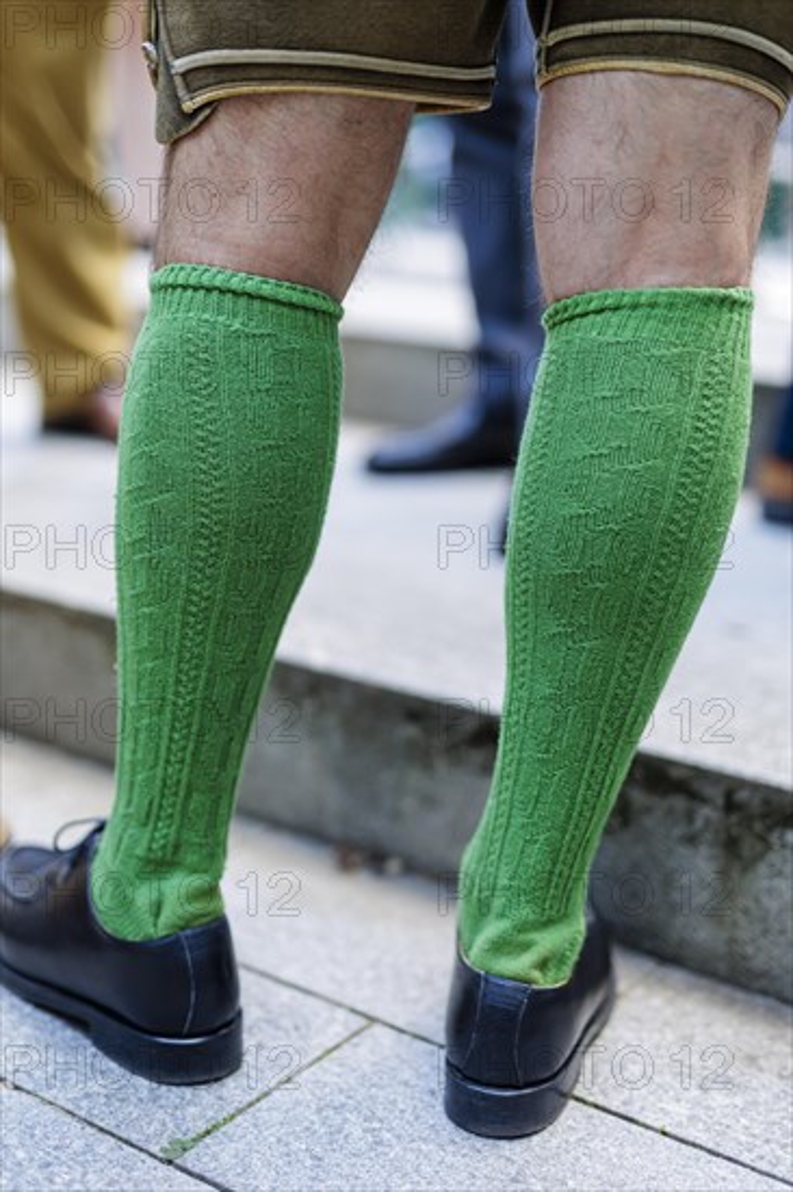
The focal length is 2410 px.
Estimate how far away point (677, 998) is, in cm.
152.5
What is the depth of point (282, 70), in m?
1.215
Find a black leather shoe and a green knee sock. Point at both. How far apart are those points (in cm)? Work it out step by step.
Black leather shoe: at (523, 1043), depth ~ 134.0 cm
Green knee sock: at (603, 594), depth ~ 126.0 cm
Gap in the image plane ~ 25.2 cm
Depth gap = 134.0 - 126.0 = 8.0 cm
Straight-line distance = sqrt(gap in the image plane**2 + depth gap**2) = sqrt(25.2**2 + 8.0**2) = 26.4 cm
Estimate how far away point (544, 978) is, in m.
1.348
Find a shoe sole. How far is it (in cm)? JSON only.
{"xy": [521, 1102], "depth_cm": 134.5}
